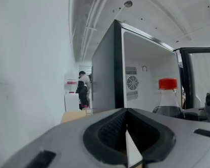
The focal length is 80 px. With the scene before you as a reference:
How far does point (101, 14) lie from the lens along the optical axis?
1.63 metres

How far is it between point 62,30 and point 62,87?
0.92 m

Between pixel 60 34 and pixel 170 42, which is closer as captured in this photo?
pixel 60 34

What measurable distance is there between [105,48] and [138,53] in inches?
7.28

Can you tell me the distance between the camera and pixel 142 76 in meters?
0.44

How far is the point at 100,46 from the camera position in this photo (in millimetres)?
268

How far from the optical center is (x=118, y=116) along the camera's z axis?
9.4 centimetres

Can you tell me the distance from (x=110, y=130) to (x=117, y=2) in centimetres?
228.7

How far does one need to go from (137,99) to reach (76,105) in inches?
56.48

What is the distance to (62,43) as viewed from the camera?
1026mm

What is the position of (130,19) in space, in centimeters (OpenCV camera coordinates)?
(66.1, -190.2, 166.5)

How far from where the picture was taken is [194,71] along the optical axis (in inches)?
8.34

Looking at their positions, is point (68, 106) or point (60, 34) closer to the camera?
point (60, 34)

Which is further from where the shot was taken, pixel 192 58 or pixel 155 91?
pixel 155 91

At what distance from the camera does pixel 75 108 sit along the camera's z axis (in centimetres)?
157.7

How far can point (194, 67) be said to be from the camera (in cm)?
20.8

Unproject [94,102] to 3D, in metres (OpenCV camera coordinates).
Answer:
(-0.051, 0.087, 0.379)
